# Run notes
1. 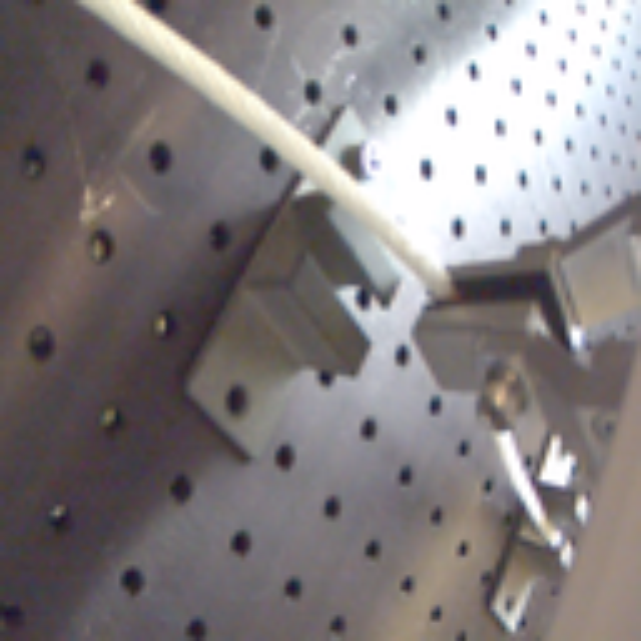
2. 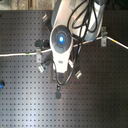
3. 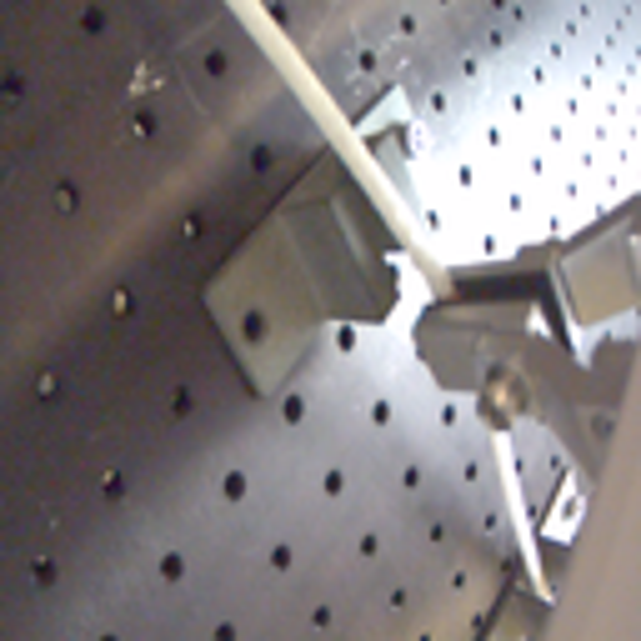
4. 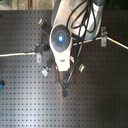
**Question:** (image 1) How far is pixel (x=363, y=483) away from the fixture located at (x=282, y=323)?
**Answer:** In the real scene, pixel (x=363, y=483) and the fixture located at (x=282, y=323) are separated by 5.9 cm, point to point.

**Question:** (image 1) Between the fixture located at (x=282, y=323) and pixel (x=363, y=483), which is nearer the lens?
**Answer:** Of the fixture located at (x=282, y=323) and pixel (x=363, y=483), the one nearer the lens is the fixture located at (x=282, y=323).

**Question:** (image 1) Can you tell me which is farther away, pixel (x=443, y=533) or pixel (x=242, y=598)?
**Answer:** Comparing pixel (x=242, y=598) and pixel (x=443, y=533), the more distant object is pixel (x=443, y=533).

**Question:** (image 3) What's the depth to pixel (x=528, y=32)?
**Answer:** The camera is separated from pixel (x=528, y=32) by 22.0 cm.

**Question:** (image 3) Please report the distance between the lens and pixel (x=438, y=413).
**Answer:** Pixel (x=438, y=413) lies at roughly 18.8 cm from the camera.

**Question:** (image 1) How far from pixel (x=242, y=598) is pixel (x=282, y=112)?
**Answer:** From pixel (x=282, y=112) to pixel (x=242, y=598) it is 11.3 cm.

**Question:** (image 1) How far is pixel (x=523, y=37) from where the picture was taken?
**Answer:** Pixel (x=523, y=37) sits 23.7 cm from the camera.

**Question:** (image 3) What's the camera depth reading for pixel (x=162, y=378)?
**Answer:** Pixel (x=162, y=378) has a depth from the camera of 12.9 cm.

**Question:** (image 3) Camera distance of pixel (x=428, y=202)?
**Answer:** Looking through the camera, pixel (x=428, y=202) is about 18.2 cm away.

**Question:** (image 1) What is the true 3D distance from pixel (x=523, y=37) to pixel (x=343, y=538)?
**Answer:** Pixel (x=523, y=37) and pixel (x=343, y=538) sit about 19.8 cm from each other.

